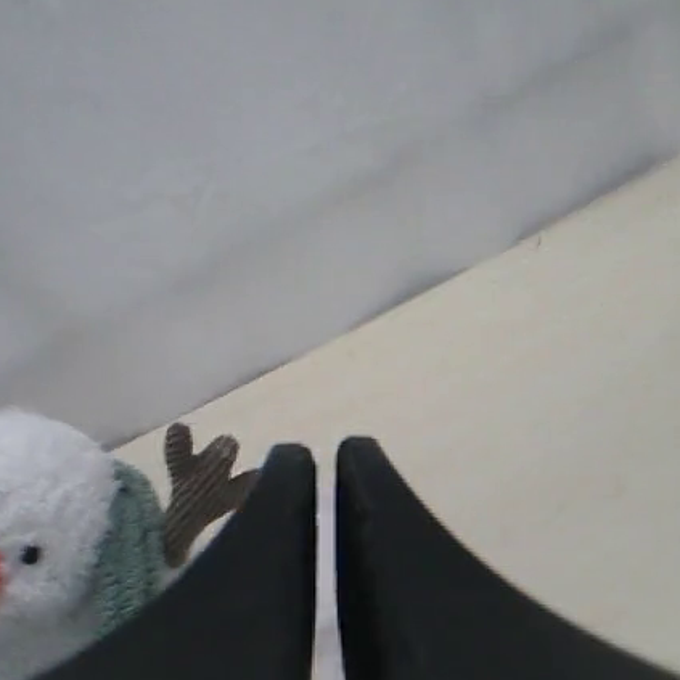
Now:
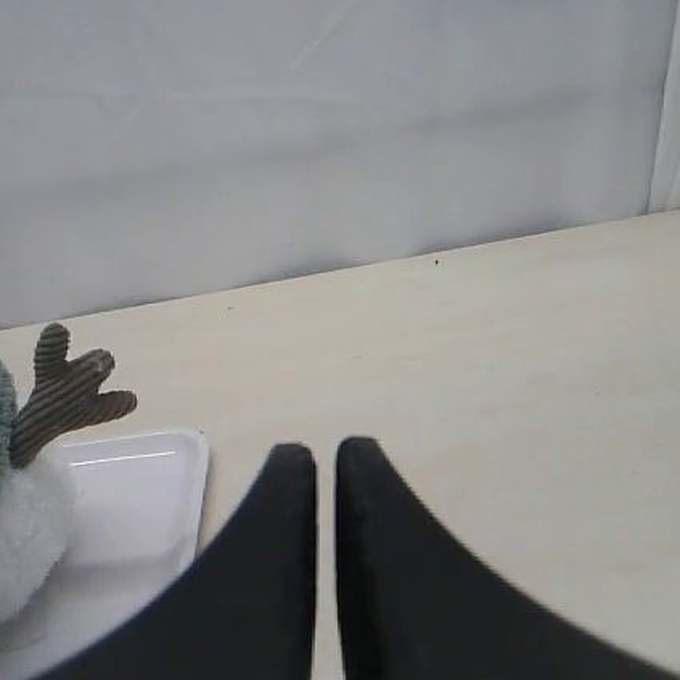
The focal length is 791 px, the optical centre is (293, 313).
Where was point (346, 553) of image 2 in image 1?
on the gripper
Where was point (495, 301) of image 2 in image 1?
[609, 265]
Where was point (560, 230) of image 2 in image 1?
[658, 171]
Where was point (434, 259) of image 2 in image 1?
[535, 241]
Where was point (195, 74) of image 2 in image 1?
[246, 144]
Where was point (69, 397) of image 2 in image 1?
[205, 489]
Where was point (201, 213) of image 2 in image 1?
[292, 269]
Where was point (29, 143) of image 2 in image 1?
[120, 257]
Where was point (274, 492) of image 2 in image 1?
on the gripper
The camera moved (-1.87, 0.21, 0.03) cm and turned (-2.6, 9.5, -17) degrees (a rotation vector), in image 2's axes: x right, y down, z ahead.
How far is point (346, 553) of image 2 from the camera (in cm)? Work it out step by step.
Same point in image 1: it moves with the camera, so can't triangulate
Estimated depth ≈ 9.8 cm
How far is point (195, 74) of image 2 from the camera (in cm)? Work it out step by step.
Same point in image 1: (246, 144)
Lens distortion: small
With the camera's turn undone = (246, 144) rotated by (2.6, -9.5, 17) degrees = (172, 77)
Shift in x = 172 - 195 = -23 px
Pixels from centre = 172 - 293 = -121 px
Depth = (focal length × move right - pixels from centre × move ahead) / shift = (791 × (-1.87) - (-121) × 0.03) / (-23) = (-1479.17 - (-3.63)) / (-23) = -1475.54 / (-23) = 64.2 cm
